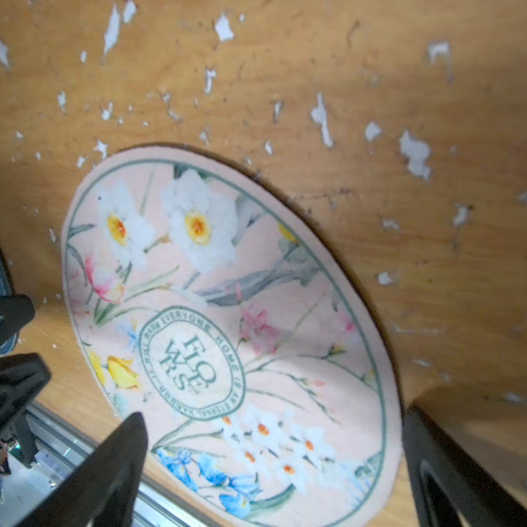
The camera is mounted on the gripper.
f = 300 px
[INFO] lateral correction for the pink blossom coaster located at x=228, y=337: left
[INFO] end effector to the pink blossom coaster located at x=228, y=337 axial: 3cm
